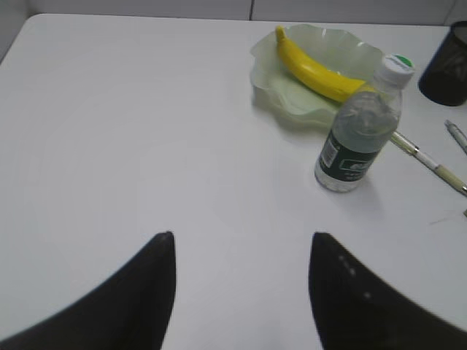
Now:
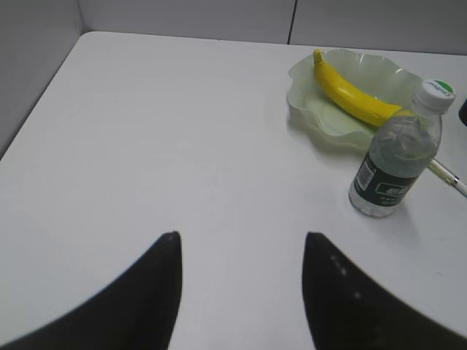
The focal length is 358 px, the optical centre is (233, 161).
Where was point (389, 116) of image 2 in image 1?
[352, 91]
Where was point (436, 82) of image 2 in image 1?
[396, 57]
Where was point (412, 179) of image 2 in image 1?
[374, 153]
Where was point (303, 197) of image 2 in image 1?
[270, 178]
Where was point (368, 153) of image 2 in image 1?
[331, 130]
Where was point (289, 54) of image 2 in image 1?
[251, 31]
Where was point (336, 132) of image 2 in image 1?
[300, 109]
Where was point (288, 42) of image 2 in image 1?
[250, 18]
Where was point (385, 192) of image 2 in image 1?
[349, 168]
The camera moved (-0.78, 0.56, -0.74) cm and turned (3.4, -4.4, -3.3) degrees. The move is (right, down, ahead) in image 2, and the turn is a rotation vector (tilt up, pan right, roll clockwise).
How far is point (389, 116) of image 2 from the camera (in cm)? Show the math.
In image 1: (352, 91)
Lens distortion: small
Corrected for the turn = (352, 91) rotated by (-3.4, 4.4, 3.3) degrees = (385, 119)
Shift in x = 385 - 389 = -4 px, too small to triangulate
Depth by eye ≈ 49.9 cm
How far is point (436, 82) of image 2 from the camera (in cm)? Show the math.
In image 1: (396, 57)
Lens distortion: small
Corrected for the turn = (396, 57) rotated by (-3.4, 4.4, 3.3) degrees = (433, 87)
Shift in y = 87 - 82 = 5 px, too small to triangulate
Depth by eye ≈ 33.3 cm
